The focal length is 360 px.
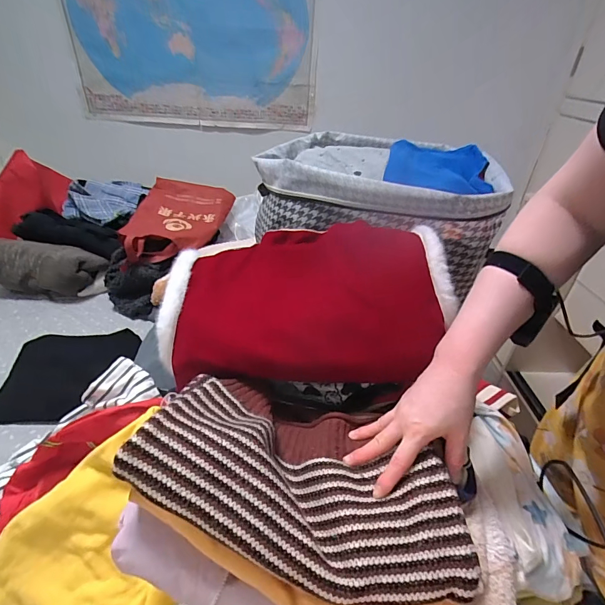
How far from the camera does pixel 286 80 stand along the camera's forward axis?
75.67 inches

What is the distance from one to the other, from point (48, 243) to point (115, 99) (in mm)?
1377

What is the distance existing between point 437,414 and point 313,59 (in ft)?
6.506

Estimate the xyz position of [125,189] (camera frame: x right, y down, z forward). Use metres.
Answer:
(-0.751, -0.480, 1.523)

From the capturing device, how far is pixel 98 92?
2.165 metres

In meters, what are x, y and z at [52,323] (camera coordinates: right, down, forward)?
(-0.799, 0.066, 1.144)

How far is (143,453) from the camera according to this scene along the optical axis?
13.60 inches

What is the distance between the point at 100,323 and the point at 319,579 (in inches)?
42.49

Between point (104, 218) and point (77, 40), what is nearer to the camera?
point (104, 218)

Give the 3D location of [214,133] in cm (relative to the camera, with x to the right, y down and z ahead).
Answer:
(-55.2, -105.7, 224.9)

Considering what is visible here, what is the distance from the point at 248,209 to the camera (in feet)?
5.059

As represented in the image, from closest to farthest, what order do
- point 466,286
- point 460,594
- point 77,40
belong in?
point 460,594 → point 466,286 → point 77,40

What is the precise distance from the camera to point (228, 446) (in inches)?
14.78

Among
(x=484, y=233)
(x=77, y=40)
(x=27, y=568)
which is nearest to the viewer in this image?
(x=27, y=568)

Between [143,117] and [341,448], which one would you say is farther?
[143,117]

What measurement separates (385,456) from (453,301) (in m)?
0.211

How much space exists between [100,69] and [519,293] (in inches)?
99.69

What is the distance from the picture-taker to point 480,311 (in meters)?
0.386

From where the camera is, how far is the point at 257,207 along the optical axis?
5.021 ft

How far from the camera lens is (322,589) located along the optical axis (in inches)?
12.89

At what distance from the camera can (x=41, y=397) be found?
0.874 m

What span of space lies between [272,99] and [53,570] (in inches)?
85.31

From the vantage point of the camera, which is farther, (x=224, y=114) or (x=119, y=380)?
(x=224, y=114)
